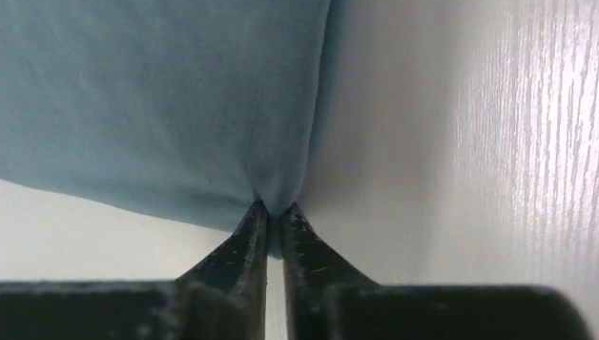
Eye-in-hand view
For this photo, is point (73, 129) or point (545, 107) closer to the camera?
point (545, 107)

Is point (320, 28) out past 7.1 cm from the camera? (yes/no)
yes

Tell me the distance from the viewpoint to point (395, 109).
roughly 12.9 cm

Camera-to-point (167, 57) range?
roughly 14.7 cm

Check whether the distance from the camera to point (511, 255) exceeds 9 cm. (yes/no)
yes

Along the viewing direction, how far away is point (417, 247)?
roughly 14.1 cm

